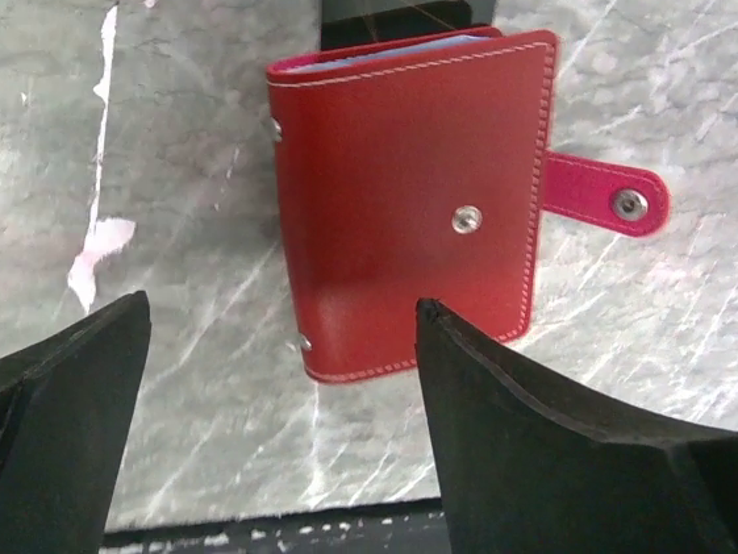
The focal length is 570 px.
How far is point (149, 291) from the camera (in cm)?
17.7
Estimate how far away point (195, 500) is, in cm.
22.7
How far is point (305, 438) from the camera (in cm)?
22.9
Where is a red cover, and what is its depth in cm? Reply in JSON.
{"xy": [420, 173], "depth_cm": 15.7}
